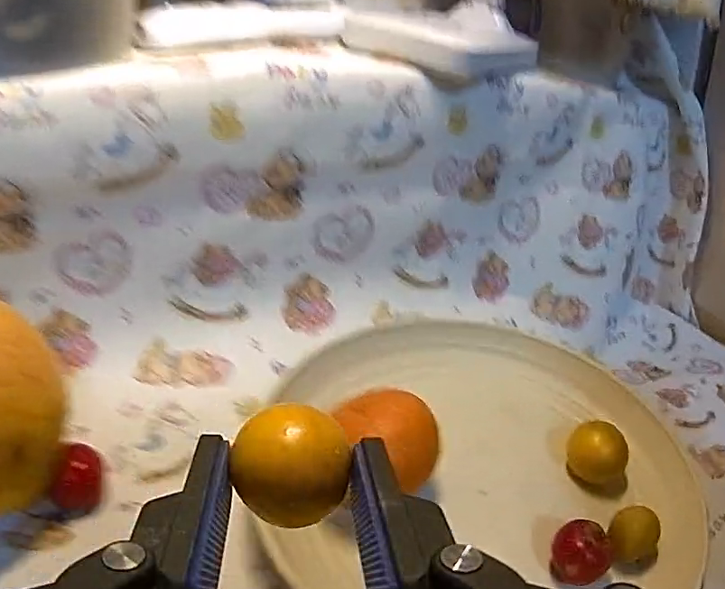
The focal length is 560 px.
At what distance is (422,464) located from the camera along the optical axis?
7.65 inches

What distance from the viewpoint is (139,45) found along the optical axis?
0.241m

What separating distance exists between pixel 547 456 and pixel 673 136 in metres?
0.320

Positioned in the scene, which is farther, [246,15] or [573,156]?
[573,156]

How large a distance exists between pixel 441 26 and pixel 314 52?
0.266ft

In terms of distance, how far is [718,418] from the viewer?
1.004 feet

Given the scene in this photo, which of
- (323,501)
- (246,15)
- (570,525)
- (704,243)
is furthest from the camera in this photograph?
(704,243)

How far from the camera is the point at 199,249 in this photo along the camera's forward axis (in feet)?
0.871

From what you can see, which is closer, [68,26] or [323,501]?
[323,501]

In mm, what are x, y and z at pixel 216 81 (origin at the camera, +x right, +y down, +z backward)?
(-63, -96, -228)

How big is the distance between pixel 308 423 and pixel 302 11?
0.264 m

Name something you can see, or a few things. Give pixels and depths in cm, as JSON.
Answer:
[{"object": "plate", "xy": [663, 456], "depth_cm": 22.8}, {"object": "small yellow-orange fruit", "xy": [290, 463], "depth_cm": 10.7}]

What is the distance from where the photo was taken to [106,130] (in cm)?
21.0

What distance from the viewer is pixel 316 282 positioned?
31.0 cm

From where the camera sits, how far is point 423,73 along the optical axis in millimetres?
277

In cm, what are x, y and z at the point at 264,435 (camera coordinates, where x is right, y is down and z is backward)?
(-2.0, 2.9, -10.9)

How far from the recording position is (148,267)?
257 mm

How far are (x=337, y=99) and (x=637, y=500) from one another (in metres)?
0.237
